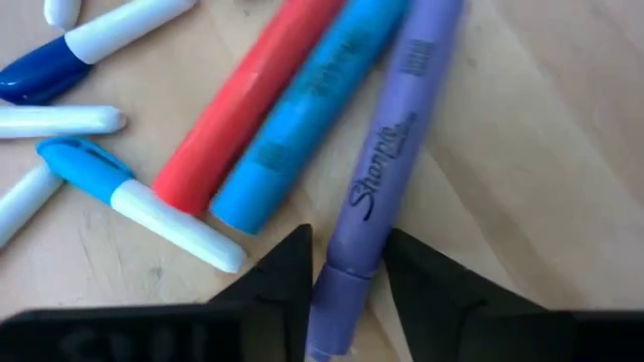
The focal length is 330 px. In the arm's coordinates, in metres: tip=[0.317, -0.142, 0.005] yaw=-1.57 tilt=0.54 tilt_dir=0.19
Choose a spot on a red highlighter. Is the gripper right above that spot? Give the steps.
Red highlighter: pixel (242, 101)
Going straight down, the gripper lands at: (354, 240)
Offset right in the picture ~ -0.034 m
Offset up in the picture ~ 0.043 m
Picture right, in the arm's axes = (cos(yaw), sin(yaw)) = (cos(-1.57), sin(-1.57)) = (0.001, -1.000)
Picture up, in the arm's axes = (-sin(yaw), cos(yaw)) = (1.000, 0.001)
Move = offset right * picture right + offset up * picture up = -0.034 * (0.001, -1.000) + 0.043 * (1.000, 0.001) = (0.043, 0.034) m
Goal = tip + move = (0.317, -0.142) + (0.043, 0.034) = (0.360, -0.108) m
Distance to move = sqrt(0.043**2 + 0.034**2) = 0.055 m
Lined up (within 0.02 m)? 0.055 >= 0.02, so no
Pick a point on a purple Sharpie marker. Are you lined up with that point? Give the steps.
Purple Sharpie marker: pixel (377, 191)
Going straight down, the gripper lands at: (354, 240)
Offset right in the picture ~ 0.007 m
Offset up in the picture ~ 0.014 m
Picture right, in the arm's axes = (cos(yaw), sin(yaw)) = (cos(-1.57), sin(-1.57)) = (0.001, -1.000)
Picture up, in the arm's axes = (-sin(yaw), cos(yaw)) = (1.000, 0.001)
Move = offset right * picture right + offset up * picture up = 0.007 * (0.001, -1.000) + 0.014 * (1.000, 0.001) = (0.014, -0.007) m
Goal = tip + move = (0.317, -0.142) + (0.014, -0.007) = (0.331, -0.149) m
Distance to move = sqrt(0.014**2 + (-0.007)**2) = 0.016 m
Lined up (within 0.02 m)? 0.016 < 0.02, so yes
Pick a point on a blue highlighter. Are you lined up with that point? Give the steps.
Blue highlighter: pixel (301, 127)
Going straight down, the gripper lands at: (354, 240)
Offset right in the picture ~ -0.015 m
Offset up in the picture ~ 0.033 m
Picture right, in the arm's axes = (cos(yaw), sin(yaw)) = (cos(-1.57), sin(-1.57)) = (0.001, -1.000)
Picture up, in the arm's axes = (-sin(yaw), cos(yaw)) = (1.000, 0.001)
Move = offset right * picture right + offset up * picture up = -0.015 * (0.001, -1.000) + 0.033 * (1.000, 0.001) = (0.033, 0.015) m
Goal = tip + move = (0.317, -0.142) + (0.033, 0.015) = (0.350, -0.127) m
Distance to move = sqrt(0.033**2 + 0.015**2) = 0.036 m
Lined up (within 0.02 m)? 0.036 >= 0.02, so no
